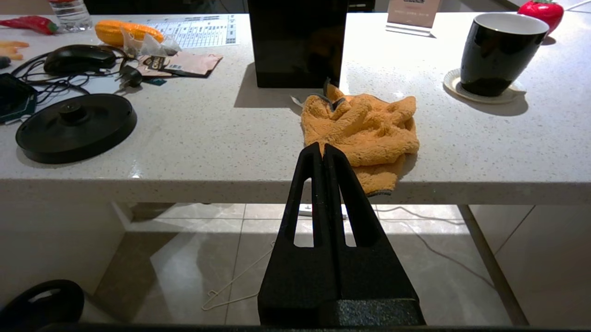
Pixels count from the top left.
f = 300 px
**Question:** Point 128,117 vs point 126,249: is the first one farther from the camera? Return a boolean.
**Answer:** False

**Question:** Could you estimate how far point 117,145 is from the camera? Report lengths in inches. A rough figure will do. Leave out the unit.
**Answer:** 15

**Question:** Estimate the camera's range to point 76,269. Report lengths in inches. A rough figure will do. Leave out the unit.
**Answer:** 41

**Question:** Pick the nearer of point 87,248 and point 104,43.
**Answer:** point 104,43

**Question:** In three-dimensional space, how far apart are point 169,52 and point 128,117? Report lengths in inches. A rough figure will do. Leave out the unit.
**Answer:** 9

